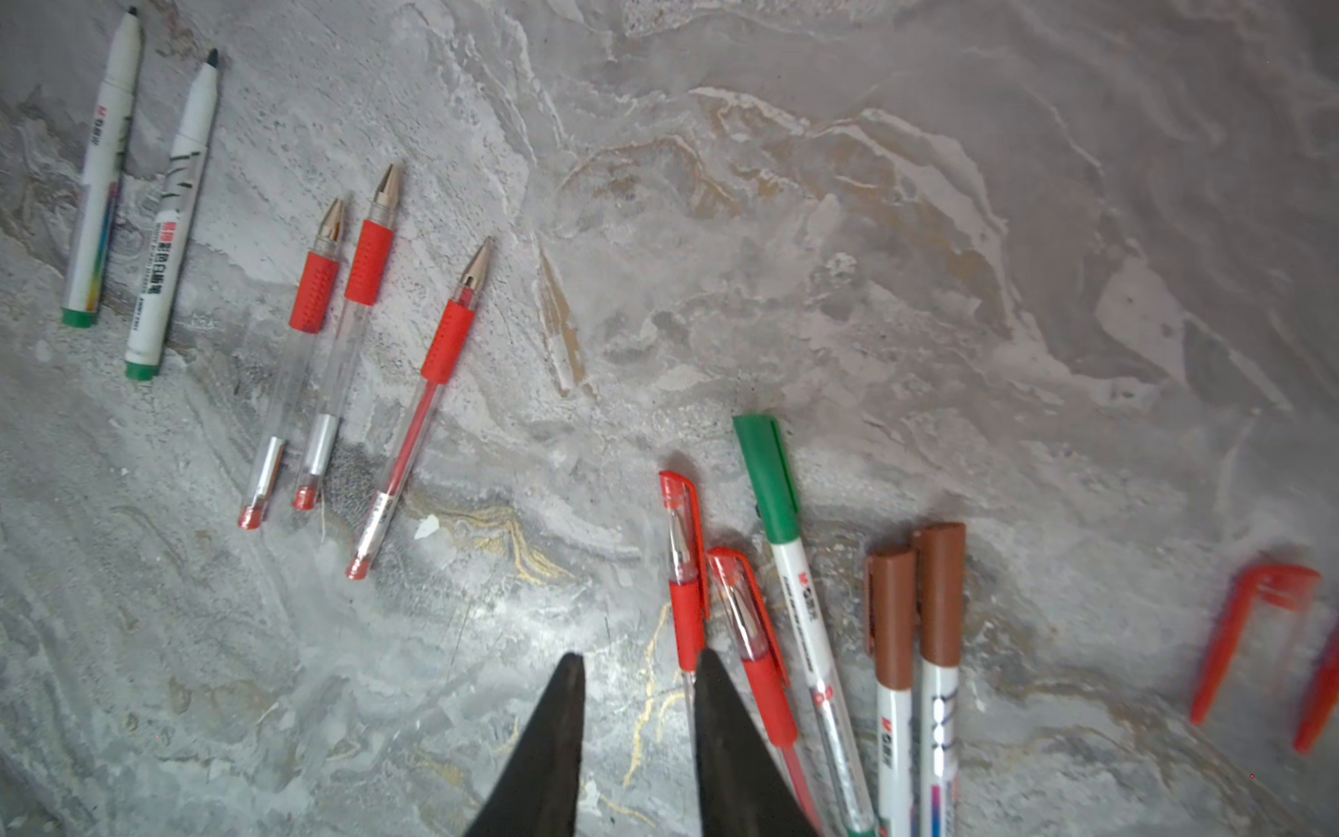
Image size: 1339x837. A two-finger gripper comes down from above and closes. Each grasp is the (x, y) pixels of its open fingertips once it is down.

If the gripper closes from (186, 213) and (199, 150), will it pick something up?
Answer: No

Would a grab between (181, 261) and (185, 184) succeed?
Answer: No

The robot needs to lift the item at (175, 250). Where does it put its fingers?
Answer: [[145, 228], [218, 247]]

